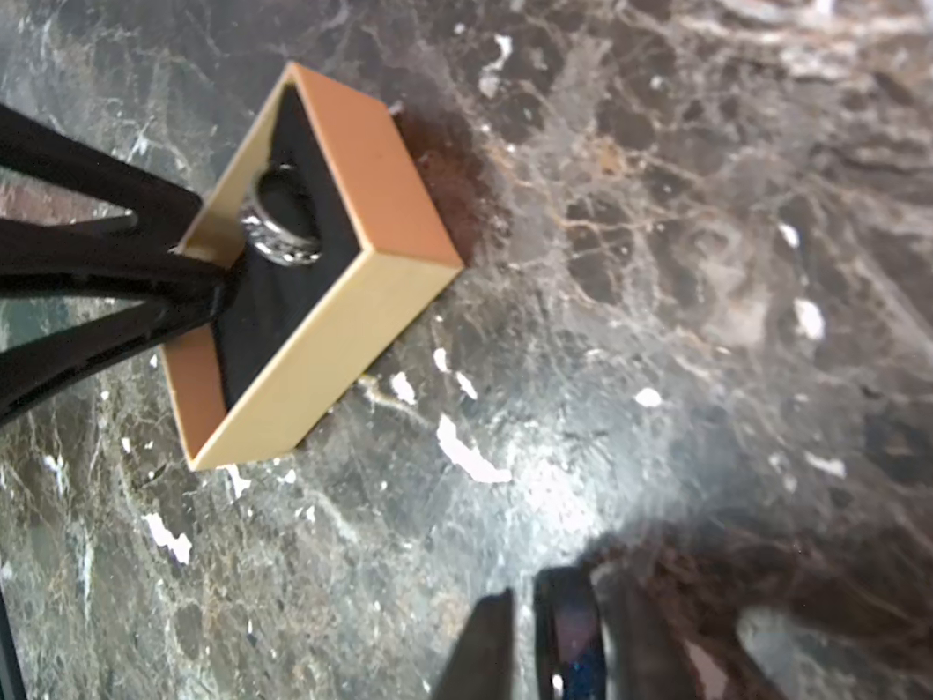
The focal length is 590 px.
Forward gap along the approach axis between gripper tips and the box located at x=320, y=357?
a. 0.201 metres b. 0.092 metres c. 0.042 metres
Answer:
c
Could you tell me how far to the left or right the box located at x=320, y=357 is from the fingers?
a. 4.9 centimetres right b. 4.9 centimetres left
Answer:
b
